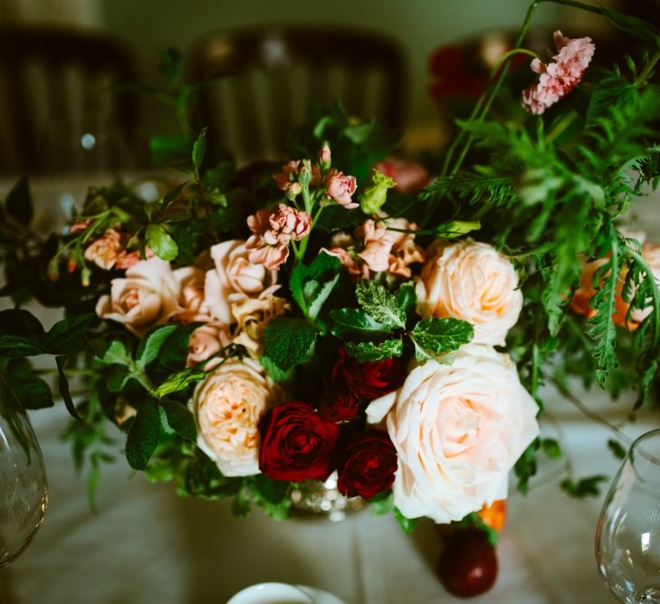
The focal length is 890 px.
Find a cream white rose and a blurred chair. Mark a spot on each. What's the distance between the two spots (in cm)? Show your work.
Cream white rose: at (457, 433), depth ≈ 52.4 cm
Blurred chair: at (293, 81), depth ≈ 186.8 cm
Offset across the image ≈ 56.0 cm
Depth offset = 186.8 - 52.4 = 134.4 cm
Distance = √(offset across the image² + depth offset²) = √(56.0² + 134.4²) = 145.6 cm
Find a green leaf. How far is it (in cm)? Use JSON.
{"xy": [143, 435], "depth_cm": 52.4}
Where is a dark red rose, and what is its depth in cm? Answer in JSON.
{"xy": [297, 443], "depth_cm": 51.7}
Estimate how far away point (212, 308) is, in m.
0.555
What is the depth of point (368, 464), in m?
0.511
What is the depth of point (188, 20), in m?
2.060
